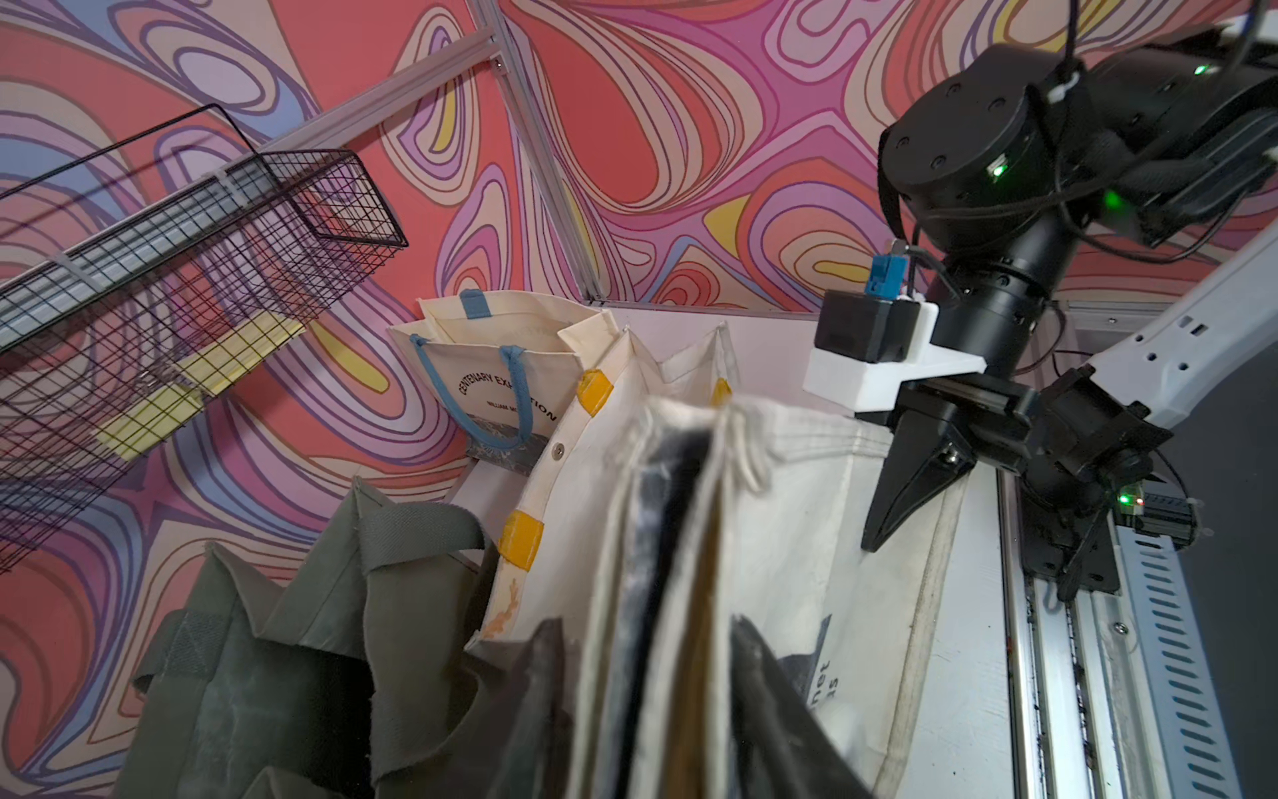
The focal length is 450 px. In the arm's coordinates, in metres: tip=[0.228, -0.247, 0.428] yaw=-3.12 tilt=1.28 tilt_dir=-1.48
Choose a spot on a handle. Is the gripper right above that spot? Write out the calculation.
Handle: pixel (512, 353)
Where the gripper would land: (642, 645)
Error right in the picture ~ -0.187 m
Error up in the picture ~ 0.349 m
Picture right, in the arm's axes = (cos(yaw), sin(yaw)) = (cos(-3.12), sin(-3.12)) = (-1.000, -0.022)
Picture up, in the arm's axes = (-sin(yaw), cos(yaw)) = (0.022, -1.000)
Move = error right * picture right + error up * picture up = -0.187 * (-1.000, -0.022) + 0.349 * (0.022, -1.000) = (0.195, -0.345) m
Goal = tip + move = (0.228, -0.247) + (0.195, -0.345) = (0.423, -0.592) m
Length of the move = sqrt(0.195**2 + (-0.345)**2) = 0.396 m
Lined up (within 0.02 m)? 0.396 >= 0.02, so no
